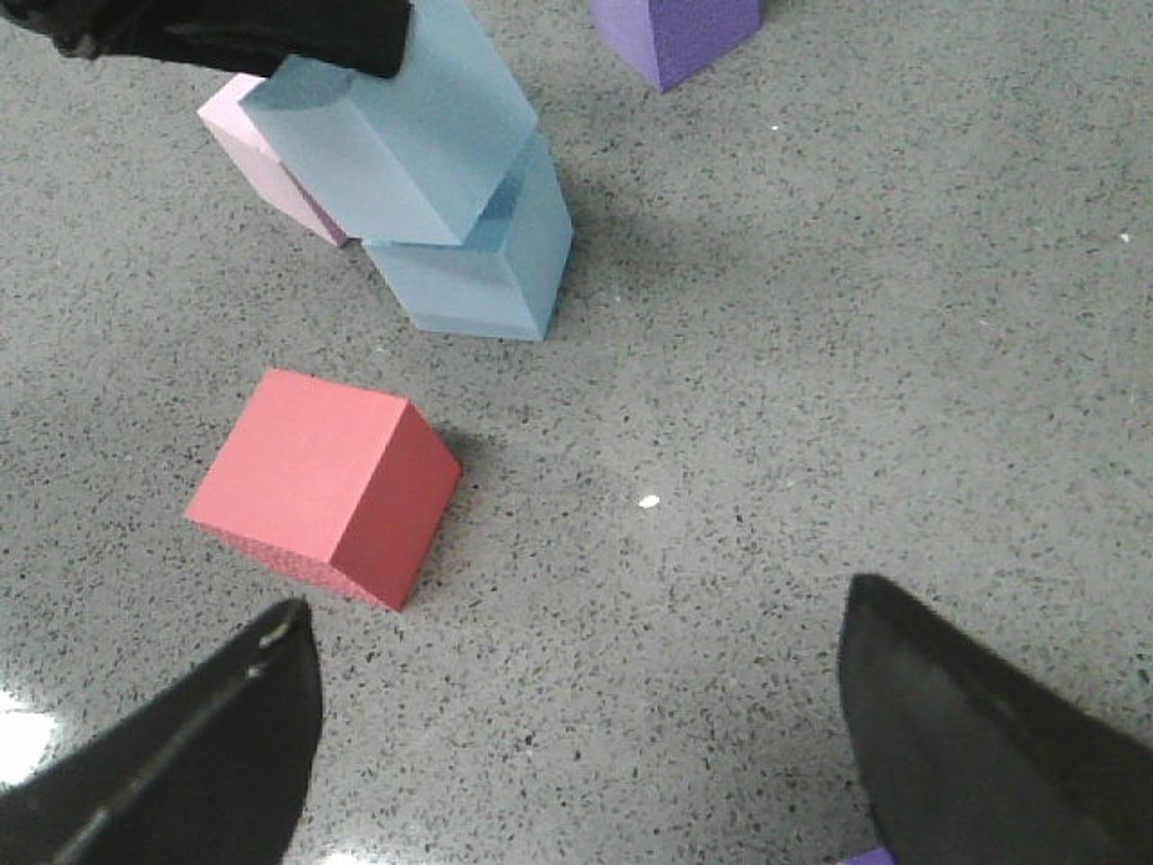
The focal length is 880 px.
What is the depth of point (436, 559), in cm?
34.3
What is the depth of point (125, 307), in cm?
44.2
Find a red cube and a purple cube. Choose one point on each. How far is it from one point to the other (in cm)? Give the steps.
Red cube: at (330, 482), depth ≈ 29.8 cm
Purple cube: at (667, 36), depth ≈ 41.1 cm
Difference across the image ≈ 23.2 cm
Depth difference = 41.1 - 29.8 = 11.3 cm
Distance = √(difference across the image² + depth difference²) = √(23.2² + 11.3²) = 25.8 cm
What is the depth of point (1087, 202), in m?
0.36
